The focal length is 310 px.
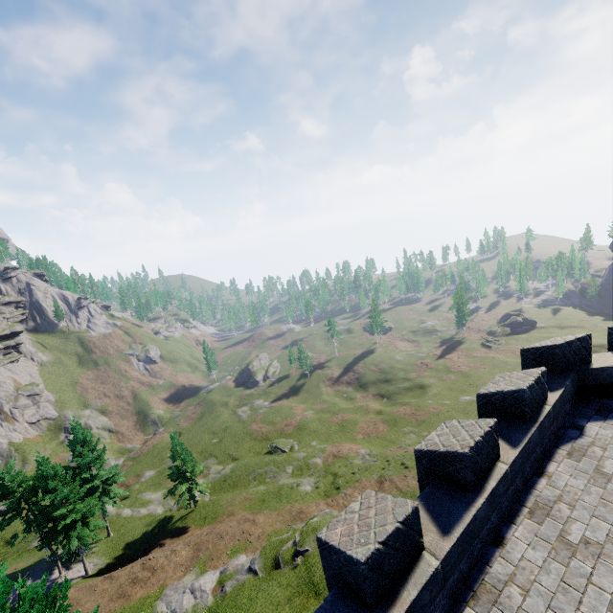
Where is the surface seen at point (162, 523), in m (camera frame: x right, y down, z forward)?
(-17.03, 25.64, 36.22)

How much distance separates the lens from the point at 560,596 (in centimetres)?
500

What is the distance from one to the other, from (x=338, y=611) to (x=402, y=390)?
67211 mm

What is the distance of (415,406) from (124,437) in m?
63.2

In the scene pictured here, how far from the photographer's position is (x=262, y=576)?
23719 mm

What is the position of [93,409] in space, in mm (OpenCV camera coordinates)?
(-50062, 24188, 72000)

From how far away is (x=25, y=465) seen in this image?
5572 cm

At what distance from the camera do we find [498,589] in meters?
5.27

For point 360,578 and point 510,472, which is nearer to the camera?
point 360,578

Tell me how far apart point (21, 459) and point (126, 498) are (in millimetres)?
26138

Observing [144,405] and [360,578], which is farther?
[144,405]

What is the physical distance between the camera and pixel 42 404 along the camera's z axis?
2586 inches

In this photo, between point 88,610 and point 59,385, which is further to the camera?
point 59,385

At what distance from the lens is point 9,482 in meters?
27.8

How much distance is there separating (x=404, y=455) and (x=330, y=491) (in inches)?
444

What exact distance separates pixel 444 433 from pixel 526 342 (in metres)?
85.4

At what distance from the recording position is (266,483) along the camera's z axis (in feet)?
139

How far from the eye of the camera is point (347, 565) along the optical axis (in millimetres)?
4590

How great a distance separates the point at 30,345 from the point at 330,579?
97117 millimetres

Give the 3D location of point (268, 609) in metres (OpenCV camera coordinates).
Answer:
(-2.46, 19.70, 19.92)

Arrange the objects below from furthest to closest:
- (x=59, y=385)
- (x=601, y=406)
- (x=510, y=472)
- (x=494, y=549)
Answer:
(x=59, y=385) > (x=601, y=406) > (x=510, y=472) > (x=494, y=549)

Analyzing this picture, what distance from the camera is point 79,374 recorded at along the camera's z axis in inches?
3059

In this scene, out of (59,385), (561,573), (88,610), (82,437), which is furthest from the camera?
(59,385)
